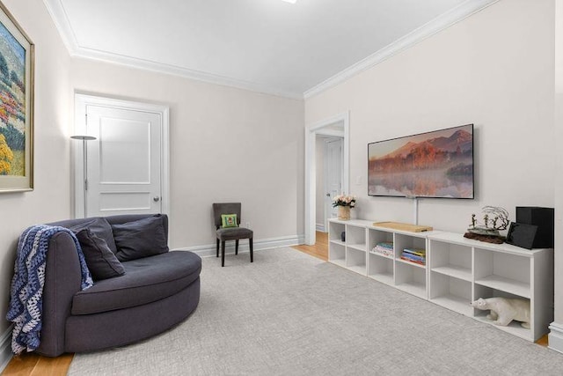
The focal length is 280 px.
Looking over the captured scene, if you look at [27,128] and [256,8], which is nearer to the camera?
[27,128]

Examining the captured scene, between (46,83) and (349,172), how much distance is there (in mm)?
3718

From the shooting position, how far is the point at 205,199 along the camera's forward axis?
4.47 metres

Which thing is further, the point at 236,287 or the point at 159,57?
the point at 159,57

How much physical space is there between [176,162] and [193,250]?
1376mm

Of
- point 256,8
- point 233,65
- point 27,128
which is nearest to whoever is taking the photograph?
point 27,128

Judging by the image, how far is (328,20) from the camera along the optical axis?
300 centimetres

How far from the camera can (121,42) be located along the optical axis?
136 inches

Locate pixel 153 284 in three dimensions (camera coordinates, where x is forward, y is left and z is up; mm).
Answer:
(2045, 934, -706)

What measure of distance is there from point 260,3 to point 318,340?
3.02 metres

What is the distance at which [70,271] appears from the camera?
1827 mm

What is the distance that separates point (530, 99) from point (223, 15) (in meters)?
2.93

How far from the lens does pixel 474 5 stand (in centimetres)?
268

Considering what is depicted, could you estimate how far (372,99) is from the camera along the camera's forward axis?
3.87 metres

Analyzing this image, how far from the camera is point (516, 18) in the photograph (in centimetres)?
243

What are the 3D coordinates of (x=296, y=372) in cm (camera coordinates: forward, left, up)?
(168, -9, -110)

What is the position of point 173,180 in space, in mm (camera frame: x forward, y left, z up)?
(4219, 1622, 119)

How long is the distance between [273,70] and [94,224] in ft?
10.3

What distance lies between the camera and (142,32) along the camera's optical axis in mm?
3219

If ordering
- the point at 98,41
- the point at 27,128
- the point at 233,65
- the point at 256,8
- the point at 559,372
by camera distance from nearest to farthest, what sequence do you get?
the point at 559,372
the point at 27,128
the point at 256,8
the point at 98,41
the point at 233,65

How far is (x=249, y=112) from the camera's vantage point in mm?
4848

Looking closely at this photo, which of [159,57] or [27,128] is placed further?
[159,57]

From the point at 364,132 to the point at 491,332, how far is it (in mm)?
2691
